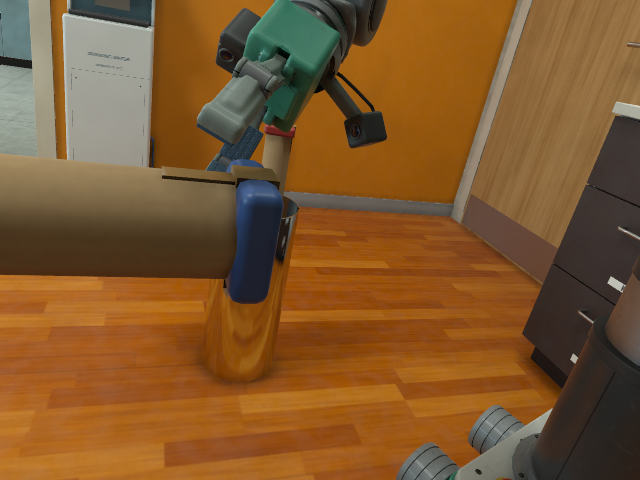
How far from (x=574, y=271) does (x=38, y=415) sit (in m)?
1.450

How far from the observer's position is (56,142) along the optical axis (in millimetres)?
2108

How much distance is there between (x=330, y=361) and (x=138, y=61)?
1.294m

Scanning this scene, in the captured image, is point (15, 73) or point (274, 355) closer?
point (274, 355)

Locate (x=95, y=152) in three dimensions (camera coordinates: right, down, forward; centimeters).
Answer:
(-88.0, -34.3, 186.0)

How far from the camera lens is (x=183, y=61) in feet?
6.934

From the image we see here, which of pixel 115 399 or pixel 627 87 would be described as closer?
pixel 115 399

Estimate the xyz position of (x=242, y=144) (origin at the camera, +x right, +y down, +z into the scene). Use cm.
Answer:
(-5.9, -7.2, 36.0)

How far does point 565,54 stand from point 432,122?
2.314 feet

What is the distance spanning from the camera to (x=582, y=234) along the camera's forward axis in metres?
1.376

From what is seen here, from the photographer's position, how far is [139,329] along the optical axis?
4.576 ft

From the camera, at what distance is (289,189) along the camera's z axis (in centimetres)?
253.5

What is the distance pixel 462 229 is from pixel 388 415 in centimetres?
169.5

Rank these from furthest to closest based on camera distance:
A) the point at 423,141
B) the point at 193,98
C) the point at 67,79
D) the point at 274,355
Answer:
the point at 423,141 > the point at 193,98 > the point at 67,79 > the point at 274,355

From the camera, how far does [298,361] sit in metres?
1.395

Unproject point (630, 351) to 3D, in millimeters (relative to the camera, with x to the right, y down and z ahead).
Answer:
(334, 120, 511)

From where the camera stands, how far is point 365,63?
235.6 cm

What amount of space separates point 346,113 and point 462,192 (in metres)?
2.554

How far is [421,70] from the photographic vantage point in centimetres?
245.7

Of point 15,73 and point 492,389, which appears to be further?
point 15,73

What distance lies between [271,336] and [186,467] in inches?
14.70

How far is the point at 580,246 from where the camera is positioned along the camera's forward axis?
1.381 meters

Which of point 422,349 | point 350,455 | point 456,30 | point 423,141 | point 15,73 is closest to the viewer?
point 350,455
